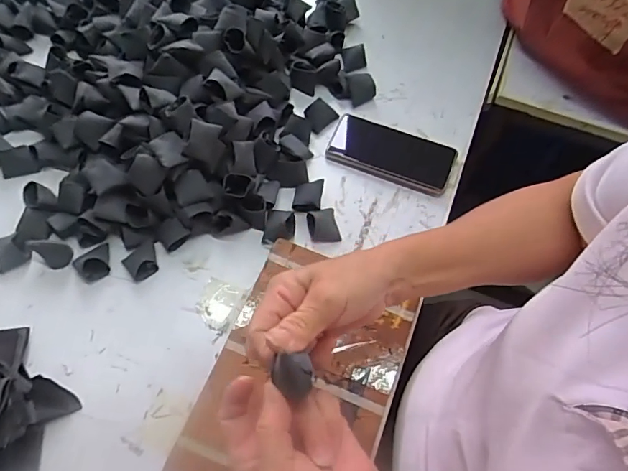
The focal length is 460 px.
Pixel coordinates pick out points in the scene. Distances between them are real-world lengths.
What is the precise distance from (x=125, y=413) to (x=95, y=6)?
549 millimetres

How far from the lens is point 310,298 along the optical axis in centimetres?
29.9

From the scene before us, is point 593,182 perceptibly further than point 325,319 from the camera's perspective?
Yes

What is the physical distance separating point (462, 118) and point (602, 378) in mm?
467

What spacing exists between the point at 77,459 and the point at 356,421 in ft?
0.91

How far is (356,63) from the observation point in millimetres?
672

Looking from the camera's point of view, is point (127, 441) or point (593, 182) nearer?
point (593, 182)

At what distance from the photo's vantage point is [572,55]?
598mm

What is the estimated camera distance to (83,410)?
18.43 inches

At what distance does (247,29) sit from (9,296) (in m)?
0.43

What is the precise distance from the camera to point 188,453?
440 millimetres

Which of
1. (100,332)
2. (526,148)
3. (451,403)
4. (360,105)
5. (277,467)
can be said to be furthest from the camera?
(526,148)

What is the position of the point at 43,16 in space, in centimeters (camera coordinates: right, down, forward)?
(-39.7, -32.2, 67.4)

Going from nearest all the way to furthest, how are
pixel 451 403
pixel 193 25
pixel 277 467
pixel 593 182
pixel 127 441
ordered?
pixel 277 467, pixel 593 182, pixel 451 403, pixel 127 441, pixel 193 25

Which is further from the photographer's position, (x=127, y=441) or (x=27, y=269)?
(x=27, y=269)

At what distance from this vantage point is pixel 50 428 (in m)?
0.46

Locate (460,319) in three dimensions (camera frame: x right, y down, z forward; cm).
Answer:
(17.5, 10.1, 54.8)

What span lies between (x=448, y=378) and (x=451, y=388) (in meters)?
0.02

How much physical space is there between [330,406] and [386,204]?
0.34m

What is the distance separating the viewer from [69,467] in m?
0.45

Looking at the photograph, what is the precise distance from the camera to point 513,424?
0.30m

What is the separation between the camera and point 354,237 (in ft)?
1.85

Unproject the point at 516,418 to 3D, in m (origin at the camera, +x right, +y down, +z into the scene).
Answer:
(0.130, 0.118, 0.296)
